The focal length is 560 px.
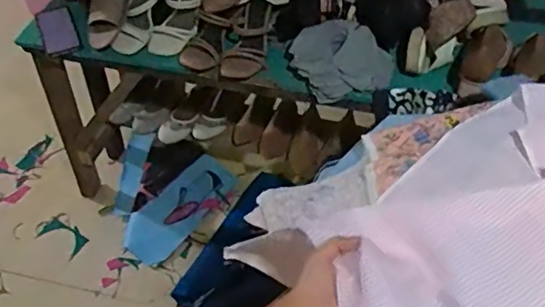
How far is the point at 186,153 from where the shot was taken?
1.829 metres

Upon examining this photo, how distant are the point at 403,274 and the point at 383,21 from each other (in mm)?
720

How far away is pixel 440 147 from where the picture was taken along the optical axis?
73.7cm

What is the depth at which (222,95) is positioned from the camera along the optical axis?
1603mm

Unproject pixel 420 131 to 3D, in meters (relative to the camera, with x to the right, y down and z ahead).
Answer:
(0.233, -0.035, 0.877)

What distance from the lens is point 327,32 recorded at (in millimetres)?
1160

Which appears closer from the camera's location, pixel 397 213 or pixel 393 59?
pixel 397 213

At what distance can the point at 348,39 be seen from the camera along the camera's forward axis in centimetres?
114.4

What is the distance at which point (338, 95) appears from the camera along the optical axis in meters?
1.122

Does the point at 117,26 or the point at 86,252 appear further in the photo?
the point at 86,252

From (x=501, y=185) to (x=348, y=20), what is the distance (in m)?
0.608

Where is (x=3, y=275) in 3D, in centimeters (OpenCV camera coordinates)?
(-79.2, 35.9, 164.0)

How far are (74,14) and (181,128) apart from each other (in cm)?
40.1

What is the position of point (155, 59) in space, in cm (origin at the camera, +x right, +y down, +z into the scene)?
(-26.8, -21.6, 127.6)

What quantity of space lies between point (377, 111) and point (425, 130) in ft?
0.828

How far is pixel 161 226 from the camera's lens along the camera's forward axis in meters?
1.671

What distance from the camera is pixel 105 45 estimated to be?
1.246 meters

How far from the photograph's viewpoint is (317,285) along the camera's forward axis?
1.762ft

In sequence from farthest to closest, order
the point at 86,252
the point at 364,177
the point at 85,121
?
the point at 86,252
the point at 85,121
the point at 364,177

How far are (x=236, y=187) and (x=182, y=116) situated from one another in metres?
0.330

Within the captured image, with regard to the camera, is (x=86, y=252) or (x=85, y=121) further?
(x=86, y=252)

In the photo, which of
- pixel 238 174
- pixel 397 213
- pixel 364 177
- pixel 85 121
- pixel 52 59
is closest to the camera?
pixel 397 213

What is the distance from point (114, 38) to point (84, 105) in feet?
0.832
